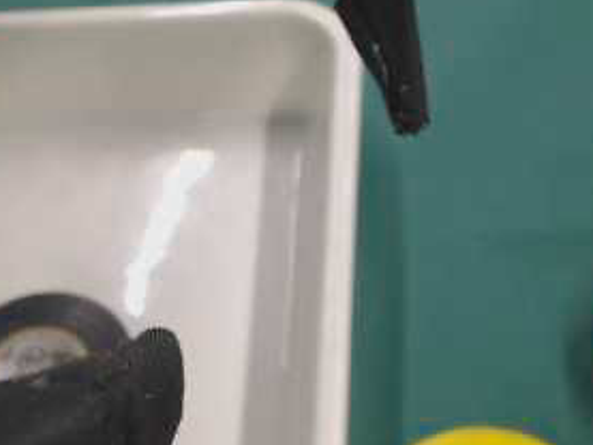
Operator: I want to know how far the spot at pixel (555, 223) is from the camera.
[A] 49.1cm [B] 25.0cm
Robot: [A]
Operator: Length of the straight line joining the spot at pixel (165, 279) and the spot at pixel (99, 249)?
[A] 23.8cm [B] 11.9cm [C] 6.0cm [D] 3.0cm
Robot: [D]
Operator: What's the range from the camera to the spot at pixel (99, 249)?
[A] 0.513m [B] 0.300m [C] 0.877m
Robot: [A]
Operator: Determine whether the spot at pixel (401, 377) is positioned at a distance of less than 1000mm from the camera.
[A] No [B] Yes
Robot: [B]
